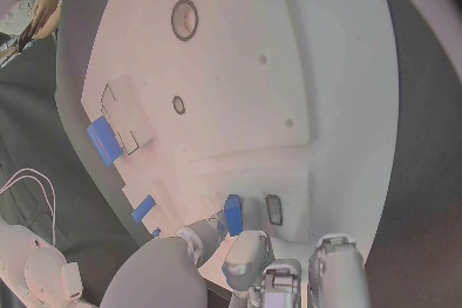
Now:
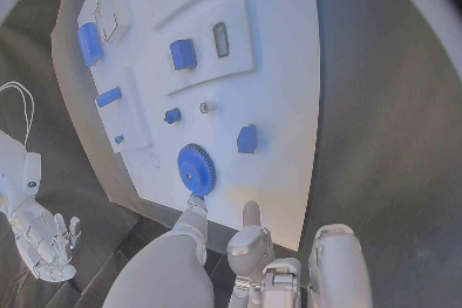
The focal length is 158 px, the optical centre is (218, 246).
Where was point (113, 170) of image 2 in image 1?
[145, 234]
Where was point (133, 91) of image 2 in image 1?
[167, 202]
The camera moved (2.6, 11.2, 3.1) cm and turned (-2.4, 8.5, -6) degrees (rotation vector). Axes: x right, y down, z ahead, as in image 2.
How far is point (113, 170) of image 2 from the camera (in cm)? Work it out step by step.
Same point in image 1: (145, 234)
Lens distortion: too large to triangulate
Depth by eye ≈ 41.4 cm
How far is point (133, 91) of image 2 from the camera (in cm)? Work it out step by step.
Same point in image 1: (167, 202)
Lens distortion: too large to triangulate
Depth by eye ≈ 17.0 cm
